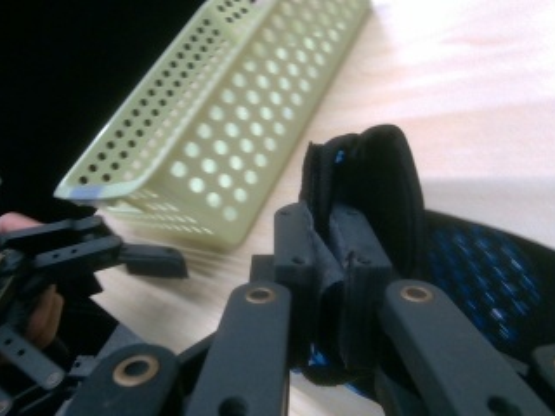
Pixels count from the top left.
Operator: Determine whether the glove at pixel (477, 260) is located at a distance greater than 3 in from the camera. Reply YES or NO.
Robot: YES
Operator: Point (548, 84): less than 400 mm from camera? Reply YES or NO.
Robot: YES
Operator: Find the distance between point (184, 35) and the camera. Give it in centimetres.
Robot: About 43.6 cm
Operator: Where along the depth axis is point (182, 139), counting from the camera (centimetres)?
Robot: About 22.1 cm
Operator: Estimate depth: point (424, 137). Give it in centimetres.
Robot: About 21.1 cm
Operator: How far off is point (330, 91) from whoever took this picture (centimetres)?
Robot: About 30.6 cm
